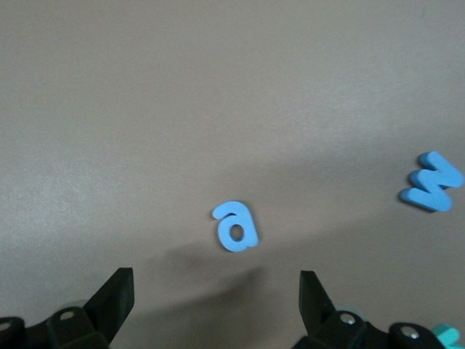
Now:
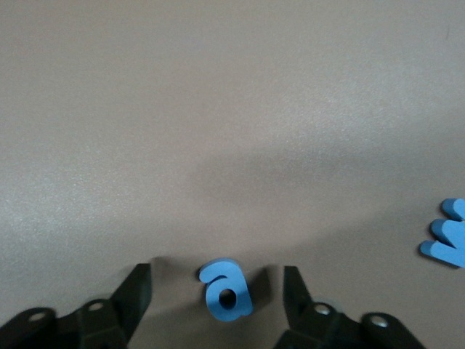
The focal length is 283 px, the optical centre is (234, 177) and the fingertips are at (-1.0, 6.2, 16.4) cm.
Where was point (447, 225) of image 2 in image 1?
[423, 174]
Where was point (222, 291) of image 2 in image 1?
[232, 227]
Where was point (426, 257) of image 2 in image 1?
[406, 202]
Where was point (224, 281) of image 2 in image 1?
[234, 218]
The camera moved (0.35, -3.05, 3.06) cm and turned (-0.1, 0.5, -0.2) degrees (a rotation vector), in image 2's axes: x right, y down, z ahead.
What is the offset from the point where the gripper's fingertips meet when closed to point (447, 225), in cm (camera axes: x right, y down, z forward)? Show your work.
Match in image 1: (423, 174)
Lens distortion: small
Corrected for the turn = (423, 174) rotated by (0.1, -0.5, 0.2) degrees = (419, 174)
Shift in y = 174 - 225 = -51 px
Pixels from centre = 174 - 177 = -3 px
Depth = (focal length · move down - pixels from centre · move ahead) / shift = (283 · (-3.05) - (-3) · 3.06) / (-51) = (-863.15 - (-9.18)) / (-51) = -853.97 / (-51) = 16.7 cm
Right of the camera ≈ 12.8 cm
Down from the camera ≈ 2.9 cm
Offset = (right, down, depth) - fingertips = (12.8, 2.9, 16.7) - (-1.0, 6.2, 16.4) = (13.8, -3.3, 0.3) cm
Between the fingers? no
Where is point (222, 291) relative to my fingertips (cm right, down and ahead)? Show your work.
Match in image 1: (232, 227)
Lens distortion: small
Corrected for the turn = (232, 227) rotated by (0.1, -0.5, 0.2) degrees = (229, 226)
Shift in y = 226 - 291 = -65 px
Pixels from centre = 226 - 177 = 49 px
Depth = (focal length · move down - pixels from centre · move ahead) / shift = (283 · (-3.05) - 49 · 3.06) / (-65) = (-863.15 - 149.94) / (-65) = -1013.09 / (-65) = 15.6 cm
Right of the camera = (x - centre x) · depth / focal length = (222 - 234) · 15.6 / 283 = -0.7 cm
Down from the camera = (y - centre y) · depth / focal length = (291 - 177) · 15.6 / 283 = 6.3 cm
Offset = (right, down, depth) - fingertips = (-0.7, 6.3, 15.6) - (-1.0, 6.2, 16.4) = (0.3, 0.1, -0.8) cm
Between the fingers? yes
